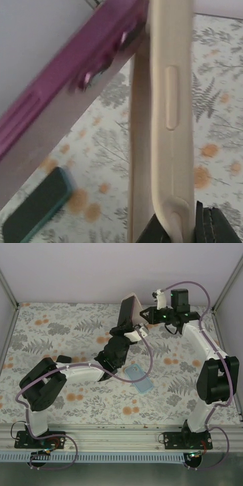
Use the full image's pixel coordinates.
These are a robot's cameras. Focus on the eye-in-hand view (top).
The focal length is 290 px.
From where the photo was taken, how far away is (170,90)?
0.250 ft

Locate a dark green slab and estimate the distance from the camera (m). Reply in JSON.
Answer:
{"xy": [36, 210], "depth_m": 0.506}

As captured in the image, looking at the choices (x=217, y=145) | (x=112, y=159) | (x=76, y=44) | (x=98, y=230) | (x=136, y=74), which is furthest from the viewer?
(x=112, y=159)

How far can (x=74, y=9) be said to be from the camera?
785mm

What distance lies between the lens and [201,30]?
484 mm

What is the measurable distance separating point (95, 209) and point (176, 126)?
0.388 m

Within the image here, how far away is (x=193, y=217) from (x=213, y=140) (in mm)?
312

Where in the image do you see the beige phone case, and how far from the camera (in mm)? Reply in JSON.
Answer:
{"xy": [169, 95], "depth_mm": 76}

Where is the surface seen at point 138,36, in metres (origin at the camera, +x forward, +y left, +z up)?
(0.098, -0.006, 0.029)

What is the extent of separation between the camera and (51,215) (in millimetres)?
486

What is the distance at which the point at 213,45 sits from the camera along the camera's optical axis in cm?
45.0

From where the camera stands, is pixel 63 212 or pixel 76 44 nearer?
pixel 76 44

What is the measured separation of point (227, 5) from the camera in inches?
17.49

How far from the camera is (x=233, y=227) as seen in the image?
30.0cm

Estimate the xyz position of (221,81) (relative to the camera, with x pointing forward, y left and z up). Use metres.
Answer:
(0.406, -0.148, 0.060)

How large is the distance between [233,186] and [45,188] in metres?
0.325

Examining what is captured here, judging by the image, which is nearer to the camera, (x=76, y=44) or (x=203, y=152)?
(x=76, y=44)

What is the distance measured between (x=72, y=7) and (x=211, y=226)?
791 mm

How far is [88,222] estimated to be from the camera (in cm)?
43.5
